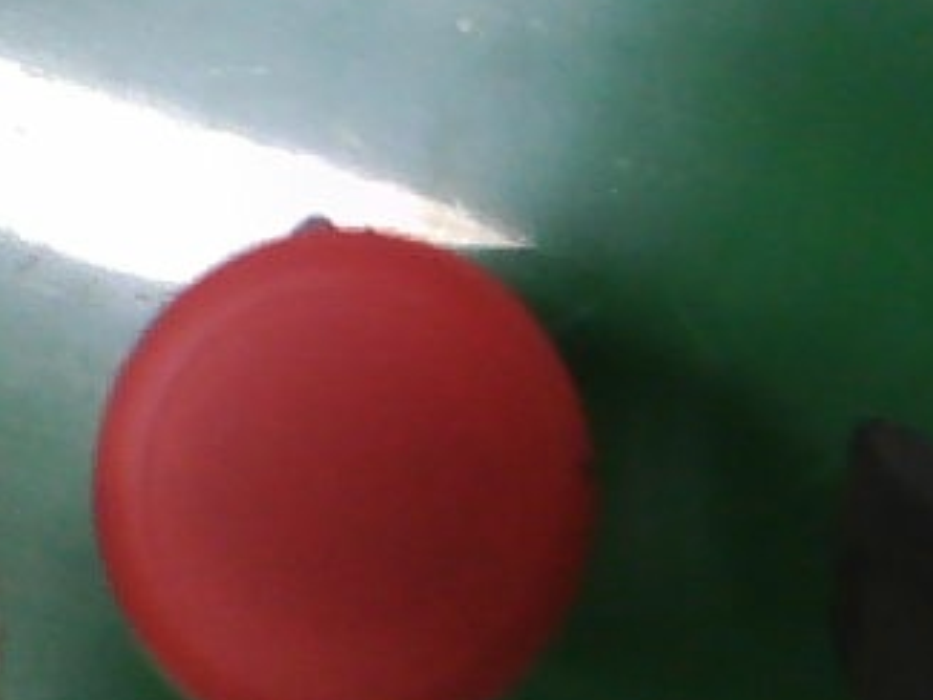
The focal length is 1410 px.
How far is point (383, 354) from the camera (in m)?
0.121
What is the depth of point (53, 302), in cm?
18.3
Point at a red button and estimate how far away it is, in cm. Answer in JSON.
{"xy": [343, 494], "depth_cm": 11.8}
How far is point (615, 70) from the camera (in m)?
0.183
